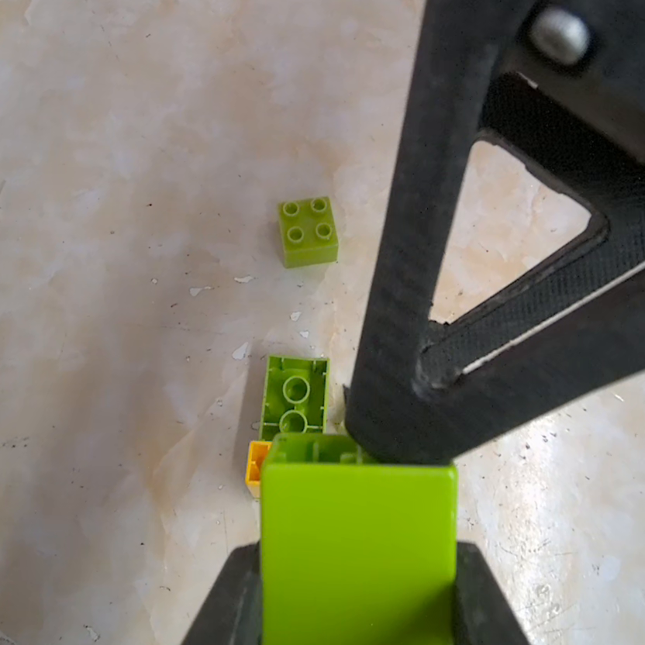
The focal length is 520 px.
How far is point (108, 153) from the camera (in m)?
0.329
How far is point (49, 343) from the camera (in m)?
0.277
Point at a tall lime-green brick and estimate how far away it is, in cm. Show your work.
Position in the image: (307, 222)
Opposite edges: (303, 199), (313, 264)
Size in the image = sqrt((313 - 303)^2 + (264 - 199)^2) = 66 px
Real size: about 3.6 cm
Depth = focal length * real size / size in the image = 520 * 3.6 / 66 = 28.4 cm
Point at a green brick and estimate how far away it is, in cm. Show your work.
Position in the image: (297, 377)
Opposite edges: (263, 397), (325, 402)
Size in the image = sqrt((325 - 263)^2 + (402 - 397)^2) = 62 px
Real size: about 3.1 cm
Depth = focal length * real size / size in the image = 520 * 3.1 / 62 = 26.0 cm
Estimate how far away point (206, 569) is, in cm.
24.2
